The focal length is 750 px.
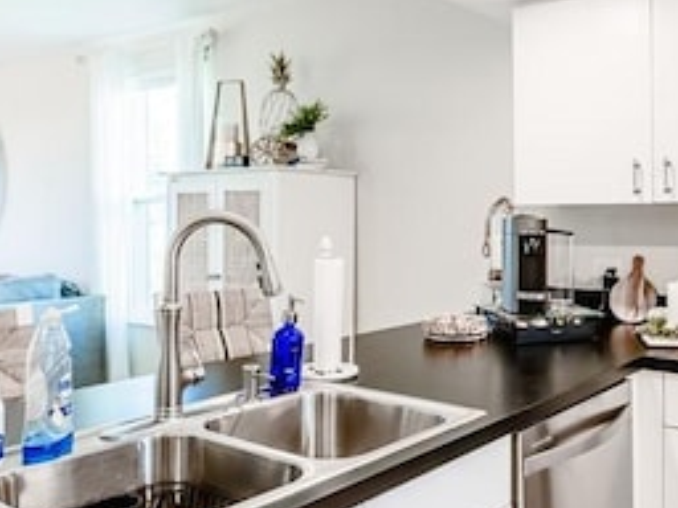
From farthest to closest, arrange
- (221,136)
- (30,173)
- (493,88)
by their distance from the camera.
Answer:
(30,173) → (221,136) → (493,88)

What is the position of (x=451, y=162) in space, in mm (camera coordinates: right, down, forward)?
(531, -421, 3361)

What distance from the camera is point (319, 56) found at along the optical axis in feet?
13.0

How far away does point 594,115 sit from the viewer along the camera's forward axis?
2.50 metres

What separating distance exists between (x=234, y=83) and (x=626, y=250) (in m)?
2.55

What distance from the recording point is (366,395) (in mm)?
1729

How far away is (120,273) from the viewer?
507 centimetres

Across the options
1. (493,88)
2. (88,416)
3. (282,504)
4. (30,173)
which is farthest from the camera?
(30,173)

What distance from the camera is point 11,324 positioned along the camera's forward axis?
375 centimetres

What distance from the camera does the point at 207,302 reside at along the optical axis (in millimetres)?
3483

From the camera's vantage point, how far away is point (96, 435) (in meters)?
1.49

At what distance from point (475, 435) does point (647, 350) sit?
0.94 m

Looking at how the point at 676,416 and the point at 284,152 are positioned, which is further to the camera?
the point at 284,152

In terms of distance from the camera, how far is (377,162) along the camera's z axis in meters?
3.70

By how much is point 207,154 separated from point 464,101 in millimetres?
1613

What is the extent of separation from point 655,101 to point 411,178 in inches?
55.0

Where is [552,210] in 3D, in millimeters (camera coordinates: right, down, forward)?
(907, -185, 3023)

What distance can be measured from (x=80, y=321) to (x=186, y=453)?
355 cm

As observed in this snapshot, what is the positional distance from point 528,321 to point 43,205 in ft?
14.8

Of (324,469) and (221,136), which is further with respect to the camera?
(221,136)

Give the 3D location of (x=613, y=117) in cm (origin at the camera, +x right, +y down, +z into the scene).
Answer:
(96, -48, 246)

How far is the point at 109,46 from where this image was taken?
5228 mm

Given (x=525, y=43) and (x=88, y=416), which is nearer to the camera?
(x=88, y=416)
